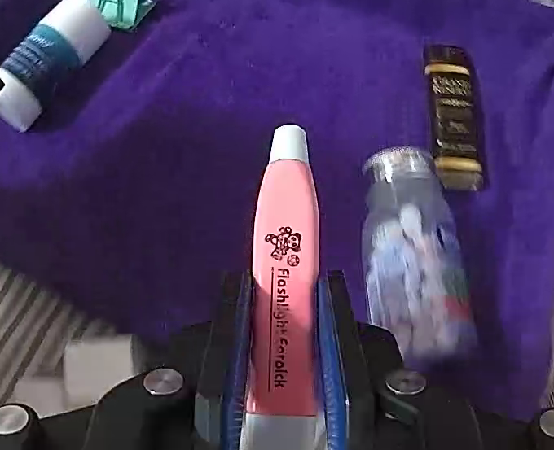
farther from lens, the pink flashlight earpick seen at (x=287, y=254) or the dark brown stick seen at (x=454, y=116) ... The dark brown stick
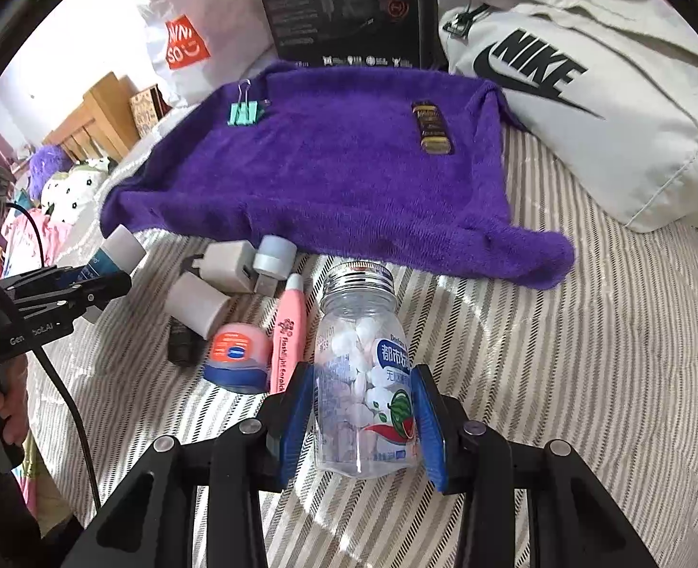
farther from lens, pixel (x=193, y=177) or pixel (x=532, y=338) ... Pixel (x=193, y=177)
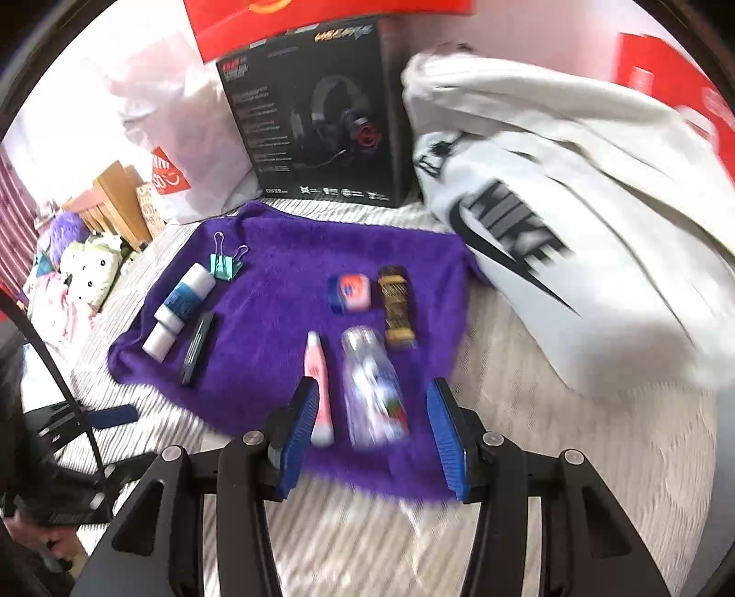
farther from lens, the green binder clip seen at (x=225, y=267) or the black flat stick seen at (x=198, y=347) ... The green binder clip
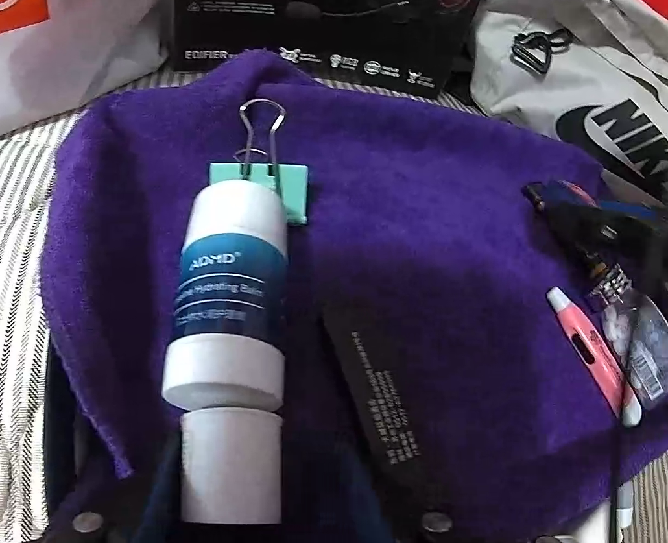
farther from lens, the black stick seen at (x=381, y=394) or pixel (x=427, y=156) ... Pixel (x=427, y=156)
